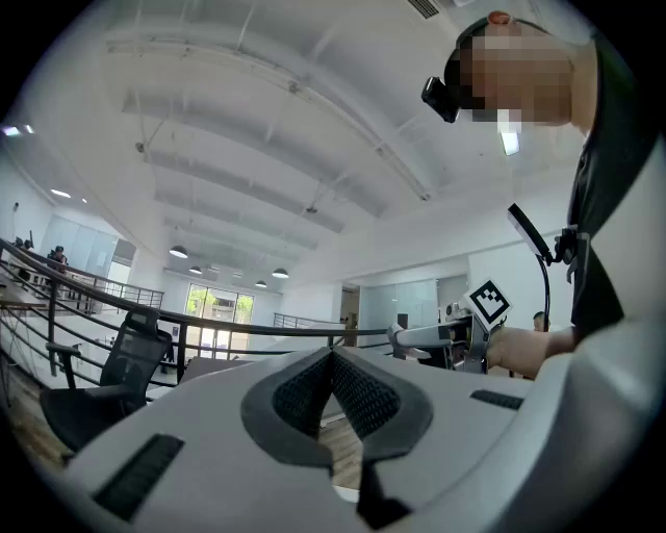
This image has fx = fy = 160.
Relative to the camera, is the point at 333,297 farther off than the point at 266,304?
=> nope
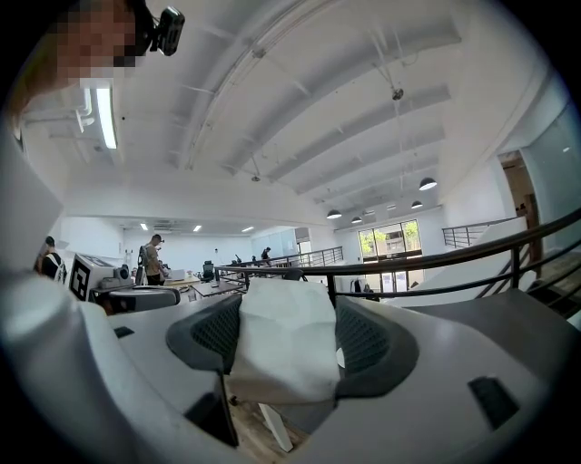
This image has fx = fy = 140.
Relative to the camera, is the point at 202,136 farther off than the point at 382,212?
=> nope
